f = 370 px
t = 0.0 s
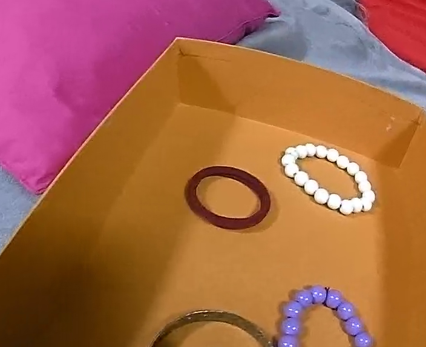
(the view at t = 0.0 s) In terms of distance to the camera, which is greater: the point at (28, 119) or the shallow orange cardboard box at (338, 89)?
The shallow orange cardboard box at (338, 89)
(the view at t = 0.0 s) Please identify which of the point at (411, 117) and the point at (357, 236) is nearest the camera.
The point at (357, 236)
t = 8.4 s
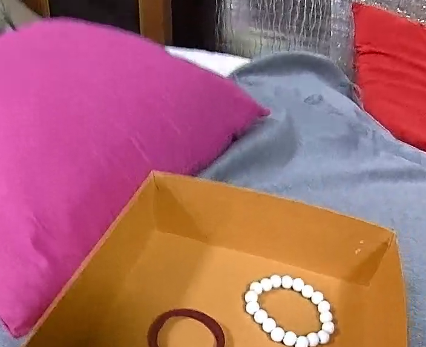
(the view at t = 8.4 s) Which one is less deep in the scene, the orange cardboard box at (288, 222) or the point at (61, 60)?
The orange cardboard box at (288, 222)
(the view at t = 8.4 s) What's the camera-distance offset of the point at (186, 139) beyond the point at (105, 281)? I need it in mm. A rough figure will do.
Around 125 mm
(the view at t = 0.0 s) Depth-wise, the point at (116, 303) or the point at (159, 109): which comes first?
The point at (116, 303)
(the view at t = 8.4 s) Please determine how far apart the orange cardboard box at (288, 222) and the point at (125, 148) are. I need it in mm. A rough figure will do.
Around 142 mm
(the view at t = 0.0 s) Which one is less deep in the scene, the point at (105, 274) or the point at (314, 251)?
The point at (105, 274)
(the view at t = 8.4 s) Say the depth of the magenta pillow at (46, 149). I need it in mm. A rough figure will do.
Around 264 mm
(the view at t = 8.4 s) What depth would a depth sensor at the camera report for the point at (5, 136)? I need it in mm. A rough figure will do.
Around 264 mm
